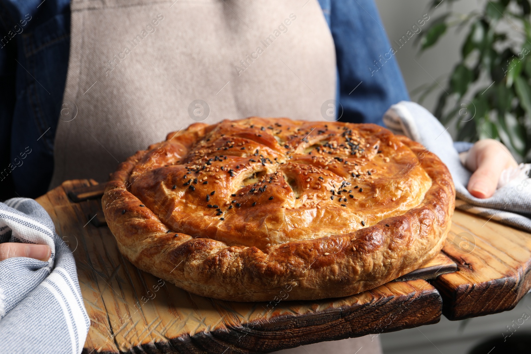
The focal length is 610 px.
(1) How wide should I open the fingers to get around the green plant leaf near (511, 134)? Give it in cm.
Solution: 3 cm
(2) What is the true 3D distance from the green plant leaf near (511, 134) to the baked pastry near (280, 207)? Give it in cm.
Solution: 53 cm
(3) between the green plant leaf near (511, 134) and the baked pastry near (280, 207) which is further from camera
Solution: the green plant leaf
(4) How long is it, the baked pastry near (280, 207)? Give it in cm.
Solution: 27 cm
